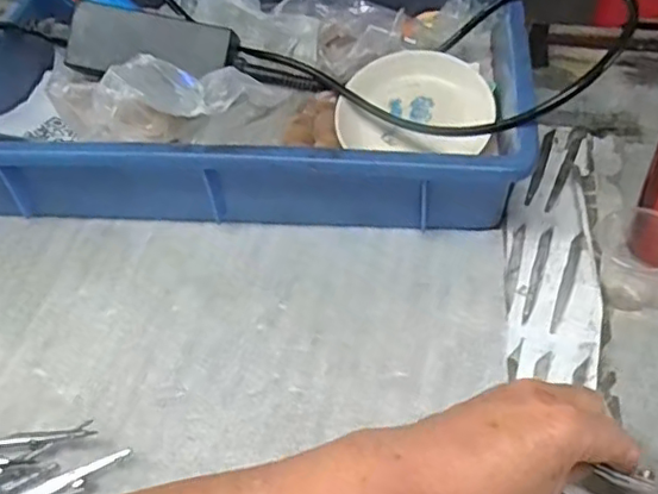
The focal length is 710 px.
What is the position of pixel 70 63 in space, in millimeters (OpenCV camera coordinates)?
(-199, -141, 550)

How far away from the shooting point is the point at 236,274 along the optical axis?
19.12 inches

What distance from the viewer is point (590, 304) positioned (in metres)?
0.447

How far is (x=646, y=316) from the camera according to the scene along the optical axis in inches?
17.48

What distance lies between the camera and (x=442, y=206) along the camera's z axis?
47.2 centimetres

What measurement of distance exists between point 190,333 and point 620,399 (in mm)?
263

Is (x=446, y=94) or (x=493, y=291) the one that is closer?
(x=493, y=291)

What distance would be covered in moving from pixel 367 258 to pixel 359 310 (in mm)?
44

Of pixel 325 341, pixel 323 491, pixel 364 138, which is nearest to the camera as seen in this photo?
pixel 323 491

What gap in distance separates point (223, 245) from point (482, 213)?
18.3 centimetres

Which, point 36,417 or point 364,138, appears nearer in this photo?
point 36,417

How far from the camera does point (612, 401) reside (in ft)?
1.334

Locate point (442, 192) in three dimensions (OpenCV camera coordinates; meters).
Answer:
(0.074, -0.036, 0.463)

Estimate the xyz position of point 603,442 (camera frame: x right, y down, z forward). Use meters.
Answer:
(0.119, 0.085, 0.305)

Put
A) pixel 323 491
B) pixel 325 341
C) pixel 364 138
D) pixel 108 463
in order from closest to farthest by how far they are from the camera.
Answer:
pixel 323 491 → pixel 108 463 → pixel 325 341 → pixel 364 138

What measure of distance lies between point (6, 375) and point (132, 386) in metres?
0.083

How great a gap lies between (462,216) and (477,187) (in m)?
0.031

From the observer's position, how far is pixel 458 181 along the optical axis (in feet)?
1.494

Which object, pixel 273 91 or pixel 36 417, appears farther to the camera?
pixel 273 91

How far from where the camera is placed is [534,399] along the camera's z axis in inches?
11.95

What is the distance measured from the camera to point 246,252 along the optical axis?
502 millimetres

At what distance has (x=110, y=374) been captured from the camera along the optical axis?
444 mm

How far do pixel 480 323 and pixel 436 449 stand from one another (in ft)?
0.552
